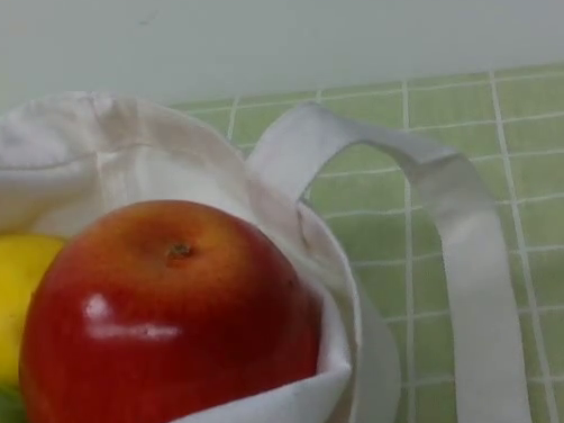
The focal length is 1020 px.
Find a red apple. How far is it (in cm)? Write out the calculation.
Pixel: (174, 313)
Edge pixels: (19, 373), (289, 261)
Apparent size = sqrt((289 - 19)**2 + (373 - 261)**2) = 292 px
Actual size ~ 7.4 cm
Distance from the camera = focal length * actual size / apparent size = 1020 * 7.4 / 292 = 25.8 cm
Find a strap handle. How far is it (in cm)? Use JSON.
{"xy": [309, 135], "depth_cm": 30.4}
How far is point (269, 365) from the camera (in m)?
0.246
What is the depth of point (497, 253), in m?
0.367
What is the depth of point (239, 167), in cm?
32.7
